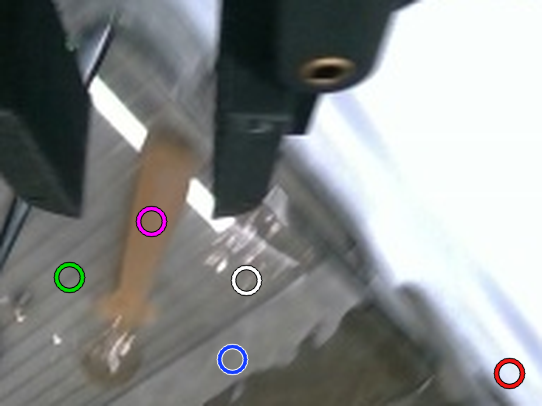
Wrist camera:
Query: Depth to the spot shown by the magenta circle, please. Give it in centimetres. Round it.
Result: 22
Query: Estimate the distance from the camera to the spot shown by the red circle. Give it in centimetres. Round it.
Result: 33
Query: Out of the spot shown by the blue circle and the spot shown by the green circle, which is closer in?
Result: spot shown by the green circle
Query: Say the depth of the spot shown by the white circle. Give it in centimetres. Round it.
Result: 27
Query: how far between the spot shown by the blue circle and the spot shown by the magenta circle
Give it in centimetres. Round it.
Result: 10
